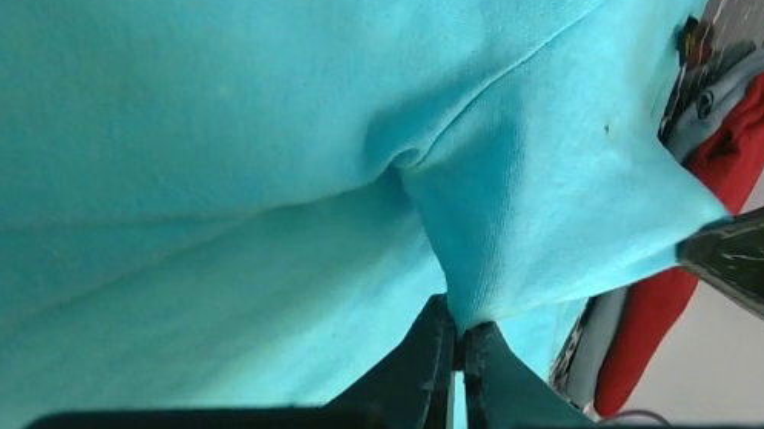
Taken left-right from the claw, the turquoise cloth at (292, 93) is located 3 centimetres to the left.
